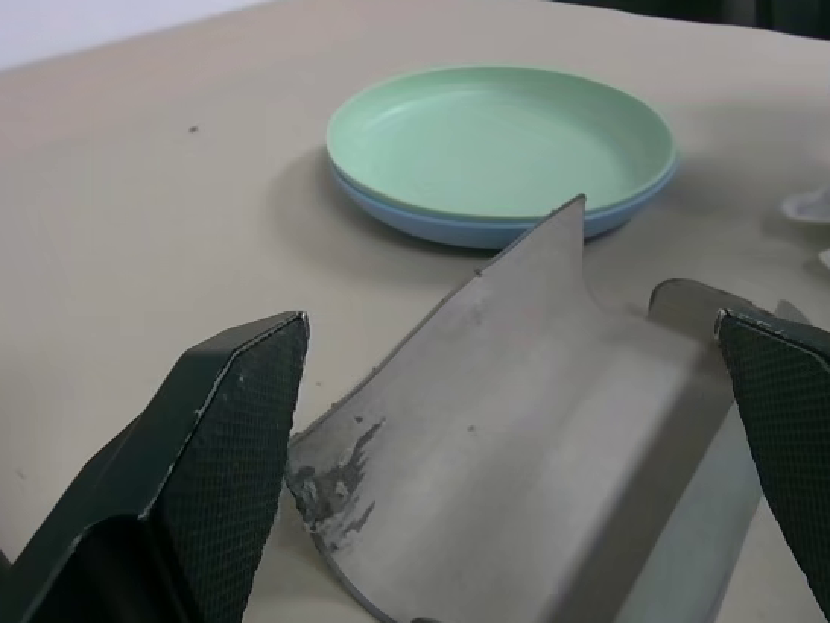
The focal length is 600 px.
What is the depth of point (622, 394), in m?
0.22
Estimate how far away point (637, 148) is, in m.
0.35
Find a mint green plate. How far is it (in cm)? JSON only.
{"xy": [455, 142], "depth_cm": 37.8}
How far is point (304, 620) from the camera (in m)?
0.16
